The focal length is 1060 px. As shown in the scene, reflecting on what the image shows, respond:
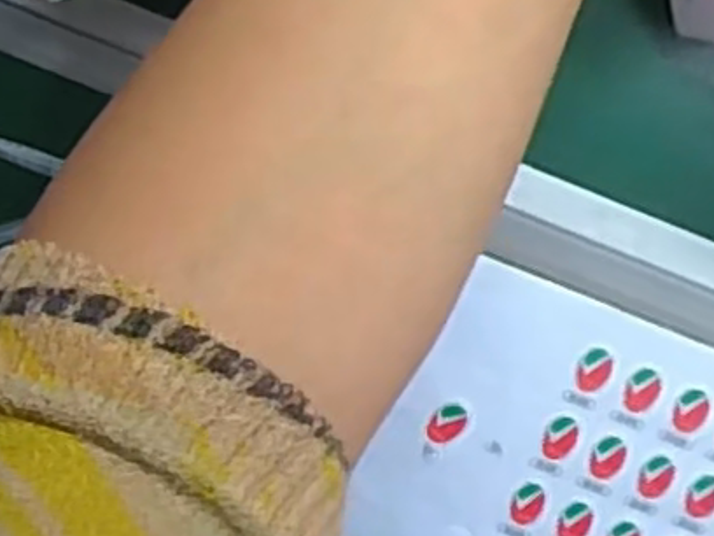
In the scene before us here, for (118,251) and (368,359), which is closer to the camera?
(118,251)

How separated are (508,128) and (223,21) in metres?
0.067

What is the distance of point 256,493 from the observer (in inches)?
8.84

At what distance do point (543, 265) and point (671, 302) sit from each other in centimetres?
5.8

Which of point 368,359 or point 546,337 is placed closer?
point 368,359

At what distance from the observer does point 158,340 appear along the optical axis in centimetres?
21.0

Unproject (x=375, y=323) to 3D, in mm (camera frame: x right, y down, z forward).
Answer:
(3, 12, 232)

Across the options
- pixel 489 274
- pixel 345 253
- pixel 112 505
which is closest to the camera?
pixel 112 505

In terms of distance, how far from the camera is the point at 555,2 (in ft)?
0.792

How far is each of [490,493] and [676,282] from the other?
4.73 inches

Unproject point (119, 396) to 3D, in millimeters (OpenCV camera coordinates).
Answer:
(-47, 26, 208)

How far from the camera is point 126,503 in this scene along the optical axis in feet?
0.662

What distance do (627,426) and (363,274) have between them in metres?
0.302

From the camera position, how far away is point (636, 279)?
1.598ft

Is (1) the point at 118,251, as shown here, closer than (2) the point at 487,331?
Yes

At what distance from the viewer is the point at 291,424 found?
22.6cm

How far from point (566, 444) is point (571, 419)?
0.012 metres

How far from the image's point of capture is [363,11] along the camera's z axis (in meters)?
0.220

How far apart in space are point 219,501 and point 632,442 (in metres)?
0.327

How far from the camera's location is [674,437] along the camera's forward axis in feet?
1.647

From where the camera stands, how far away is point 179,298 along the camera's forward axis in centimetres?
21.1

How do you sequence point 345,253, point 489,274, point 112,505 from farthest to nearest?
point 489,274
point 345,253
point 112,505

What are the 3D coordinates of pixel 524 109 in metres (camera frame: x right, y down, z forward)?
(0.036, -0.035, 0.246)
